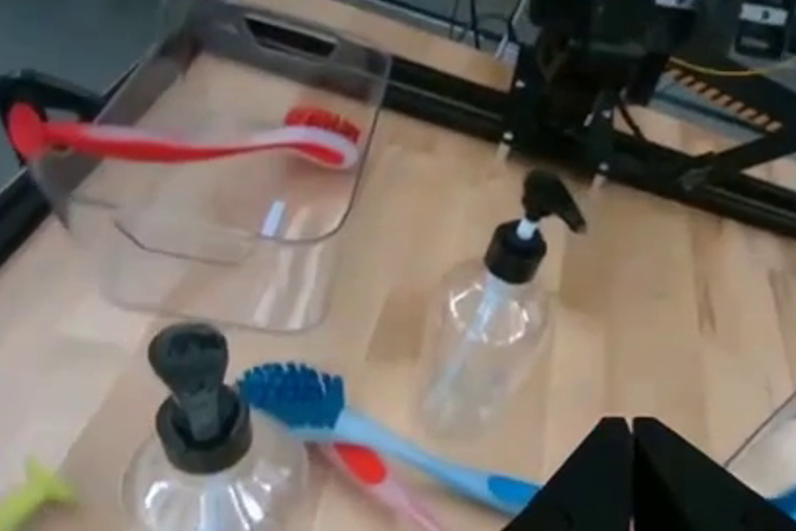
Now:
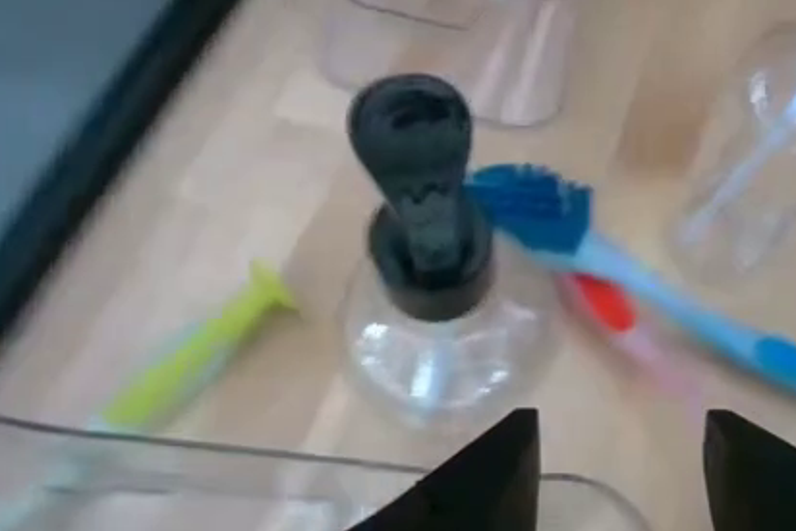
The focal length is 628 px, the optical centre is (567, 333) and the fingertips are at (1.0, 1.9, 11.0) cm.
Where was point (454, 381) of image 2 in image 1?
[224, 522]
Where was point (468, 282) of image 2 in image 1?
[235, 443]
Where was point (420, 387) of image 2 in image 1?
[196, 530]
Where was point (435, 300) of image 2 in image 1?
[207, 457]
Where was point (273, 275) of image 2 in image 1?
[49, 471]
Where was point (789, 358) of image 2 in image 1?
[517, 490]
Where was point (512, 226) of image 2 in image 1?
[275, 409]
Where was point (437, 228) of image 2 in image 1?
[207, 409]
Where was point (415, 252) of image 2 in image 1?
[193, 424]
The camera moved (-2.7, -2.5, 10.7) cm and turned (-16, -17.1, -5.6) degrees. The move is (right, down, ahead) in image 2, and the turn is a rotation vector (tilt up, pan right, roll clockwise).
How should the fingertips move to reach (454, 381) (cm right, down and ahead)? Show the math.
In image 1: (224, 522)
Lens distortion: small
Corrected for the turn = (224, 522) rotated by (16, 17.1, 5.6) degrees = (440, 310)
Disparity in y = 310 − 381 = -71 px
Pixels from centre = 310 − 333 = -23 px
Depth = (focal length × move down − pixels from centre × move ahead) / disparity = (628 × (-2.5) − (-23) × 10.7) / (-71) = (-1570 − (-246.1)) / (-71) = -1323.9 / (-71) = 18.6 cm
Right of the camera = (x − centre x) × depth / focal length = (454 − 567) × 18.6 / 628 = -3.3 cm
Down from the camera = (y − centre y) × depth / focal length = (381 − 333) × 18.6 / 628 = 1.4 cm
Offset = (right, down, depth) − fingertips = (-3.3, 1.4, 18.6) − (1.0, 1.9, 11.0) = (-4.3, -0.5, 7.6) cm
Between the fingers? no
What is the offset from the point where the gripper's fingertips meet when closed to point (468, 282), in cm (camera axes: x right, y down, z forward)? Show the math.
In image 1: (235, 443)
Lens distortion: small
Corrected for the turn = (235, 443) rotated by (16, 17.1, 5.6) degrees = (449, 242)
Disparity in y = 242 − 282 = -40 px
Pixels from centre = 242 − 333 = -91 px
Depth = (focal length × move down − pixels from centre × move ahead) / disparity = (628 × (-2.5) − (-91) × 10.7) / (-40) = (-1570 − (-973.7)) / (-40) = -596.3 / (-40) = 14.9 cm
Right of the camera = (x − centre x) × depth / focal length = (468 − 567) × 14.9 / 628 = -2.3 cm
Down from the camera = (y − centre y) × depth / focal length = (282 − 333) × 14.9 / 628 = -1.2 cm
Offset = (right, down, depth) − fingertips = (-2.3, -1.2, 14.9) − (1.0, 1.9, 11.0) = (-3.3, -3.1, 3.9) cm
Between the fingers? no
